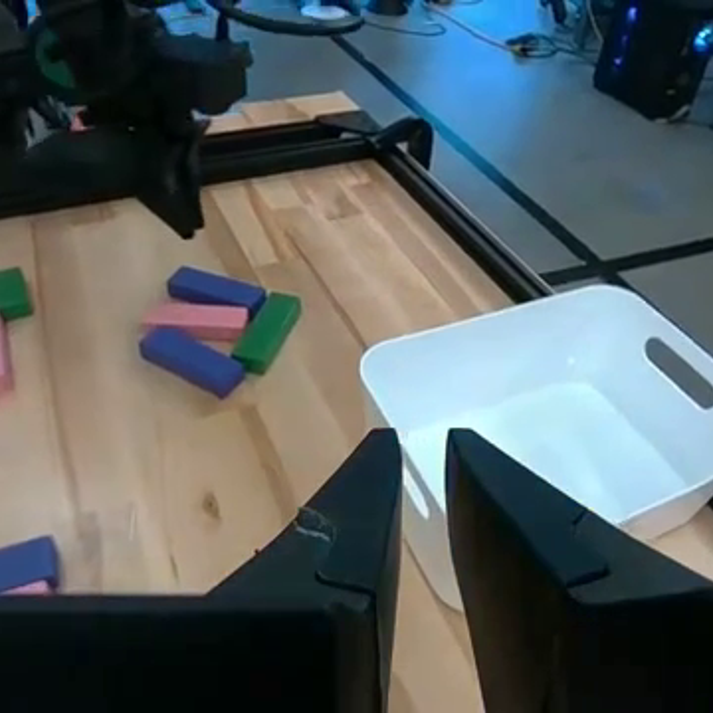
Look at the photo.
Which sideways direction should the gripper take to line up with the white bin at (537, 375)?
Right.

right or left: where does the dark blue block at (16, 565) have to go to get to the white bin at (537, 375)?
Right.

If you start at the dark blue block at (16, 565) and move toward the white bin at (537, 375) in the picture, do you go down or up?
Up.

